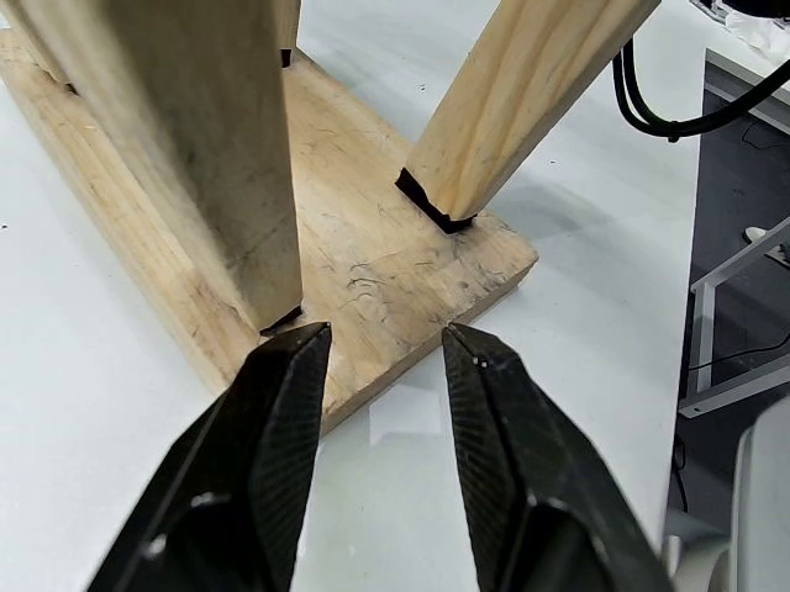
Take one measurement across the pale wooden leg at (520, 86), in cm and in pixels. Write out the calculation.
Real size ~ 4.1 cm
Opposite edges: (474, 47), (559, 119)
Size in pixels = sqrt((559 - 474)**2 + (119 - 47)**2) = 111 px
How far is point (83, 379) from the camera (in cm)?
12.1
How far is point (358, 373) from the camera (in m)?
0.132
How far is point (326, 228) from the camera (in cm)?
16.6
